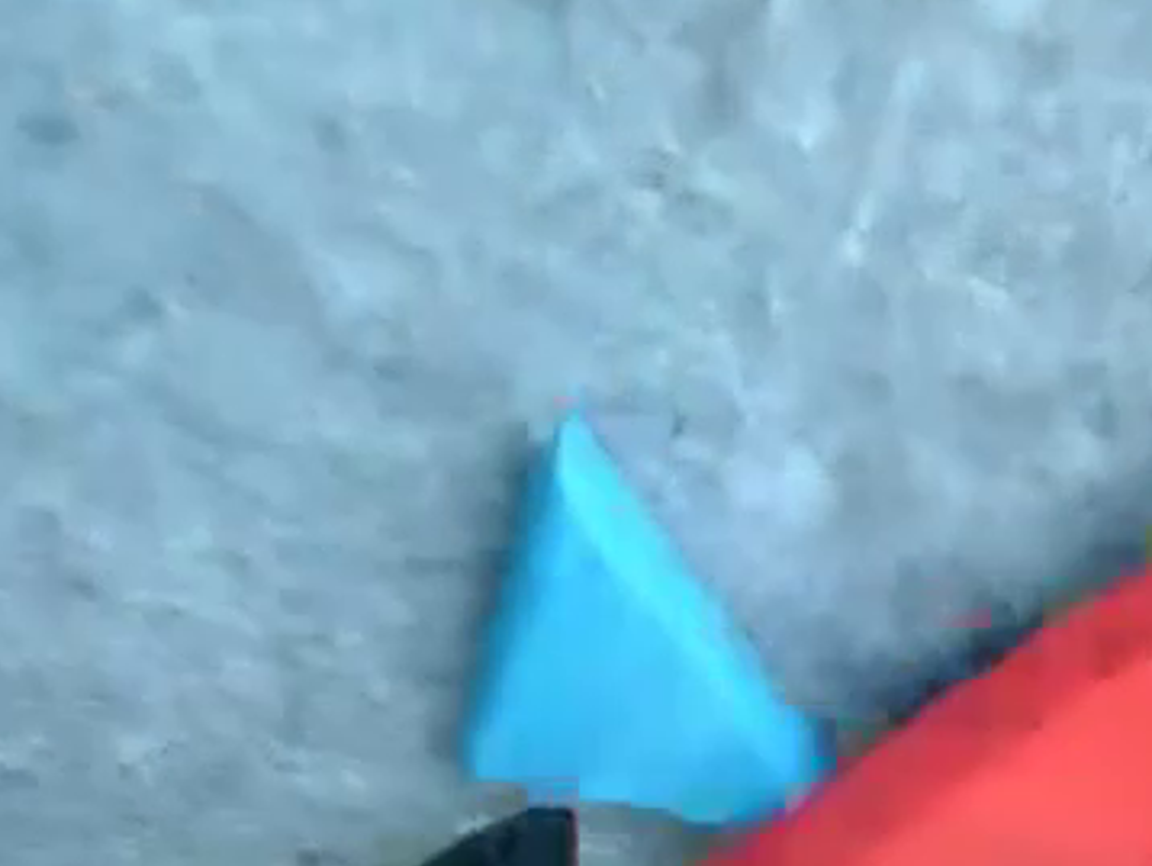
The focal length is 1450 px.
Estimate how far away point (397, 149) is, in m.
0.097
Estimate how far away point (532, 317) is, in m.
0.103
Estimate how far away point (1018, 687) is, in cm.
11.1
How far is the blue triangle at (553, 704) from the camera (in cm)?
12.2
